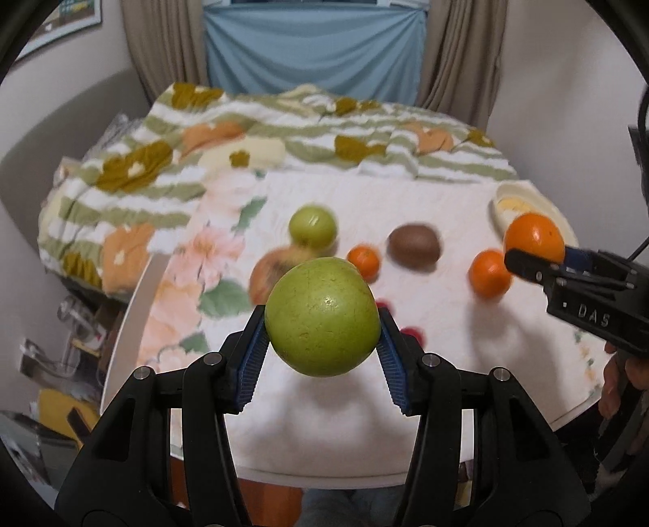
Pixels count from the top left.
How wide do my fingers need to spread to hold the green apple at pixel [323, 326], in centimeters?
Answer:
Roughly 4 centimeters.
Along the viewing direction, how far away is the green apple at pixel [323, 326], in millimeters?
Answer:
Maybe 83 millimeters.
